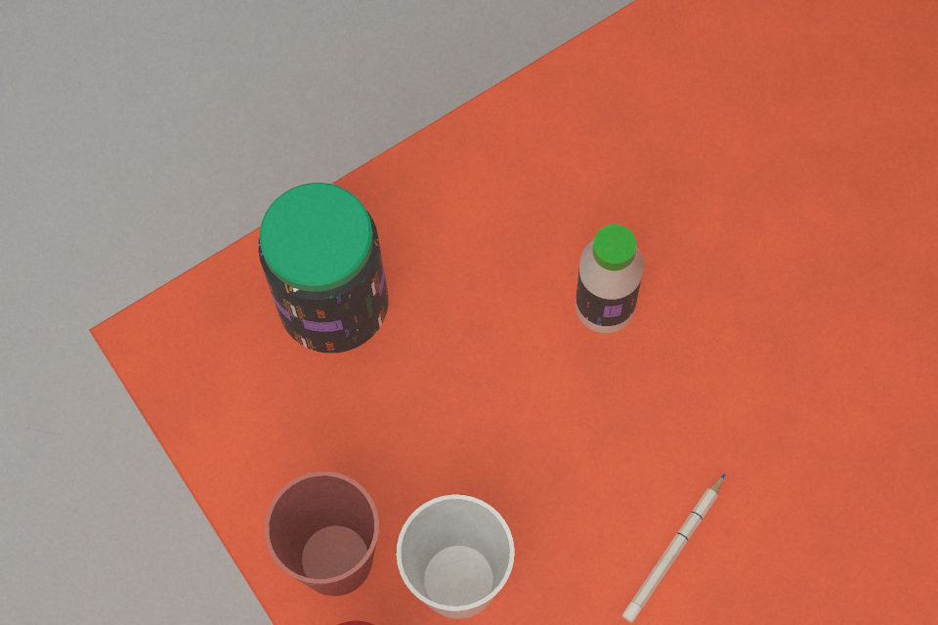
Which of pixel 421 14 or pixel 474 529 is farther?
pixel 421 14

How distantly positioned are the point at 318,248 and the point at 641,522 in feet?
1.017

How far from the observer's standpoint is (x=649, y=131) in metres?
1.332

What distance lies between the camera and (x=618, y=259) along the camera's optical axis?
1.165 metres

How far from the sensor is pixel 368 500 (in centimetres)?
112.6

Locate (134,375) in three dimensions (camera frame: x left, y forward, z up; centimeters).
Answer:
(25.3, 126.7, -4.8)

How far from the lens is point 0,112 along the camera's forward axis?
6.683 ft

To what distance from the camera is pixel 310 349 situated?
1.265 m

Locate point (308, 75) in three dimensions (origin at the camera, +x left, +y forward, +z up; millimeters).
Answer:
(197, 2048, 290)

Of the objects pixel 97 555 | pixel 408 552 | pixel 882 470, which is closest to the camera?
pixel 408 552

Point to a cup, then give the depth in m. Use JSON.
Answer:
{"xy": [323, 531], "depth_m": 1.217}

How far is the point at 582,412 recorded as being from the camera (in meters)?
1.250

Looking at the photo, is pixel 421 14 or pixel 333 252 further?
pixel 421 14

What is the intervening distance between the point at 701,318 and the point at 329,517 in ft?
1.048

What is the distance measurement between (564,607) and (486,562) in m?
0.065

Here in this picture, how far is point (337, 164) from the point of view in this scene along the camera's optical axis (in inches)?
78.89

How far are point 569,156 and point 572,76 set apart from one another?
7.2cm

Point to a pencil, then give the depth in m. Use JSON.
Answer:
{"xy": [672, 552], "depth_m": 1.202}

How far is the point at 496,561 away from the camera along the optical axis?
1178 mm
